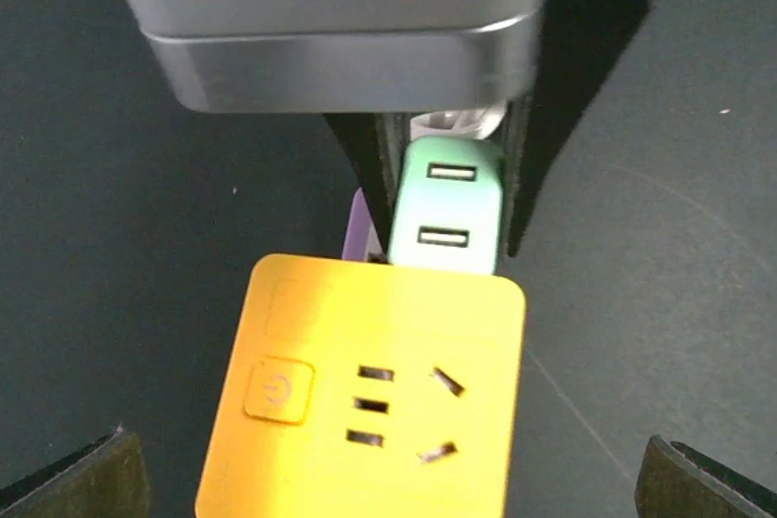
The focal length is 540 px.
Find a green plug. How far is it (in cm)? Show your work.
Pixel: (449, 205)
Edges: (397, 198), (501, 209)
Size in the image = sqrt((501 - 397)^2 + (209 - 198)^2) = 105 px
Physical size: about 2.6 cm
Distance = focal length * physical size / size in the image = 540 * 2.6 / 105 = 13.4 cm
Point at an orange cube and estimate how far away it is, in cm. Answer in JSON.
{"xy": [376, 420], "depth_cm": 10.3}
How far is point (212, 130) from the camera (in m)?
0.238
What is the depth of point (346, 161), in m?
0.226
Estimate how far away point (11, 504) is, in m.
0.069
